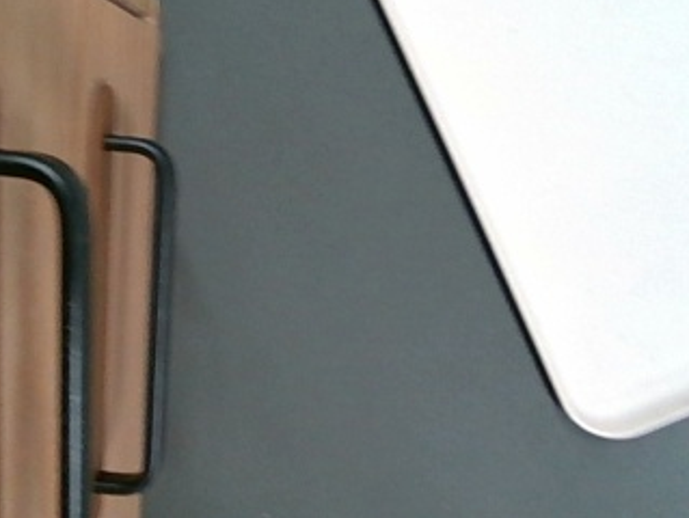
Is the distance from the camera to pixel (253, 447) greater than the distance to pixel (16, 3)? True or false?
Answer:
True
Estimate how far from the lens pixel (629, 96) is. Report lengths in centimetres. Just the number.
Answer:
49.4
What distance separates pixel (137, 9) from the camera, in centimetres? Just the number.
Answer:
43.3
Checking: how far is pixel (497, 493) from my camera right now, in centimetres? Just the number.
Answer:
53.1
Quick one: depth of pixel (480, 478), in centimetres? Just the number.
Answer:
52.9
